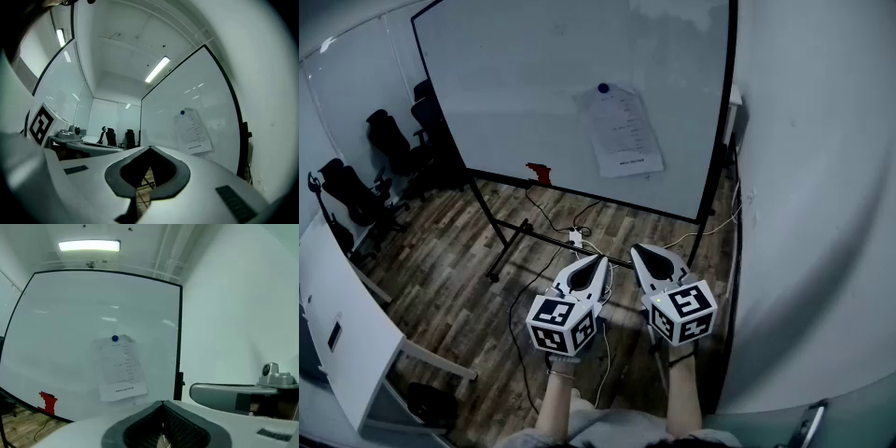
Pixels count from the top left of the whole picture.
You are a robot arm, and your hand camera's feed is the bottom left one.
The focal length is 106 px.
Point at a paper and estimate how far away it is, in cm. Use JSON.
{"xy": [122, 368], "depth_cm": 47.1}
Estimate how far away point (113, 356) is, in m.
0.474
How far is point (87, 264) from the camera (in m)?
1.531
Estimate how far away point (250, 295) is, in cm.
63.9
